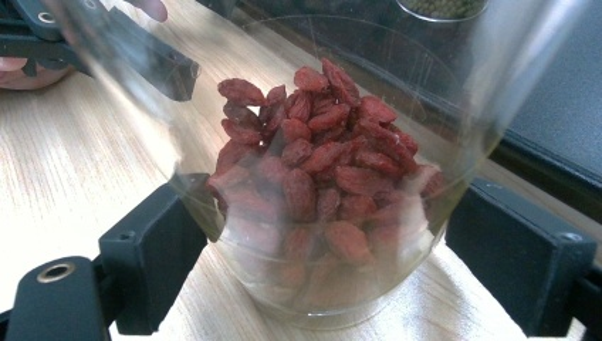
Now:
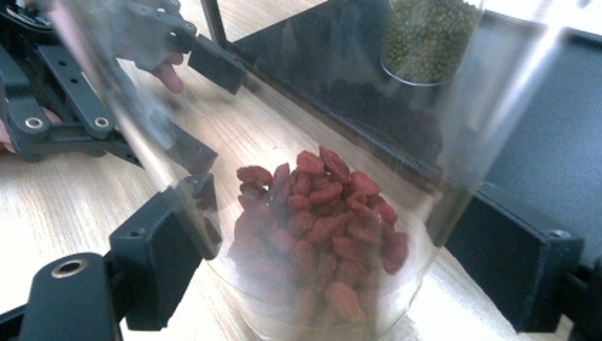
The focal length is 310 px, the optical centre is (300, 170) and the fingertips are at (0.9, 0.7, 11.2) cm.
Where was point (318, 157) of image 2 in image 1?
[320, 73]
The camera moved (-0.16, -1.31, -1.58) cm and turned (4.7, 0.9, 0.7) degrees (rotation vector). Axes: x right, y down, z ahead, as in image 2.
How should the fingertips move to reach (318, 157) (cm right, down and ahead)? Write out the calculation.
Same point in image 1: (320, 73)
Lens distortion: small
Without the rotation = (320, 73) rotated by (-4.7, -0.9, -0.7) degrees = (314, 100)
Disparity in y = 100 - 157 = -57 px
Pixels from centre = 100 - 170 = -70 px
Depth = (focal length * move down - pixels from centre * move ahead) / disparity = (310 * (-1.31) - (-70) * (-1.58)) / (-57) = (-406.1 - 110.6) / (-57) = -516.7 / (-57) = 9.1 cm
Right of the camera = (x - centre x) * depth / focal length = (318 - 300) * 9.1 / 310 = 0.5 cm
Down from the camera = (y - centre y) * depth / focal length = (157 - 170) * 9.1 / 310 = -0.4 cm
From the fingertips = (right, down, depth) - fingertips = (0.5, -0.4, 9.1) - (0.9, 0.7, 11.2) = (-0.4, -1.1, -2.1) cm
Is that point where the fingertips would close? maybe
